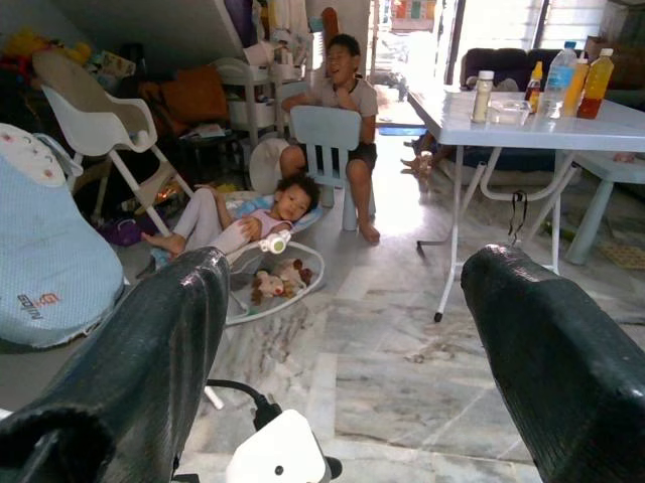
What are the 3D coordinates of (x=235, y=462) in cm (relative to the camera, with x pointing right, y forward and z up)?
(-4.9, 22.4, -12.4)

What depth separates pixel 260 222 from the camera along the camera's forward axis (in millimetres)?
1519

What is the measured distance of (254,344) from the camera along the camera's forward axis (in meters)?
1.43

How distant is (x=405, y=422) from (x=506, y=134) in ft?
2.73

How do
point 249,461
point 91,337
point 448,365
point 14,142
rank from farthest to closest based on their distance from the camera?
point 448,365
point 14,142
point 249,461
point 91,337

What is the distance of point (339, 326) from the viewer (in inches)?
59.49

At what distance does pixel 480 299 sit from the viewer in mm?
98

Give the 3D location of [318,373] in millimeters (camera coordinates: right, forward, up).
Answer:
(-15, 1305, -436)

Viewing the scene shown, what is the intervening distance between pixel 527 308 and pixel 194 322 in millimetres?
62

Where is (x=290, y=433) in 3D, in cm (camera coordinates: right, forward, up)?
(-1.9, 23.3, -11.2)

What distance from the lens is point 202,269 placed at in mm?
88

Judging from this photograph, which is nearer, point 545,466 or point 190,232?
point 545,466

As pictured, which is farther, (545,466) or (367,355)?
(367,355)

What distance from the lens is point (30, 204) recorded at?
97.0 centimetres

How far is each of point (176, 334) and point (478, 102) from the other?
124.2 centimetres

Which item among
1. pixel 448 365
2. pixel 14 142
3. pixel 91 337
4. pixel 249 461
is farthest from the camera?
pixel 448 365

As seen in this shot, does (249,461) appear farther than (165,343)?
Yes

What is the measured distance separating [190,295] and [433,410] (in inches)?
49.37

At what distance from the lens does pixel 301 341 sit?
1443 mm

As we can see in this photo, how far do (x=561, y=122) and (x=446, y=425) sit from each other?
92.6cm

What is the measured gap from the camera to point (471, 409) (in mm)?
1180

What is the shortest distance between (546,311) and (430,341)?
144.2 centimetres

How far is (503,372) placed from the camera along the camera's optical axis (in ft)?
0.29
